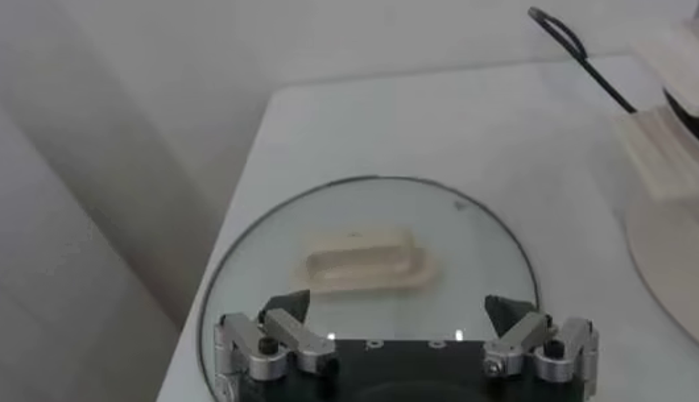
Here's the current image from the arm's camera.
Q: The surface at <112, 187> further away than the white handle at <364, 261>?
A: yes
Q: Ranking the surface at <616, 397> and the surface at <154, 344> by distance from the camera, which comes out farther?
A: The surface at <154, 344> sits farther back.
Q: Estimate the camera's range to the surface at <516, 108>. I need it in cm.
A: I'd say 51.0cm.
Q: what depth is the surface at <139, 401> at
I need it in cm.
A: Roughly 69.9cm.
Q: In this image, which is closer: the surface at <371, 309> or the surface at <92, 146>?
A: I'd say the surface at <371, 309>.
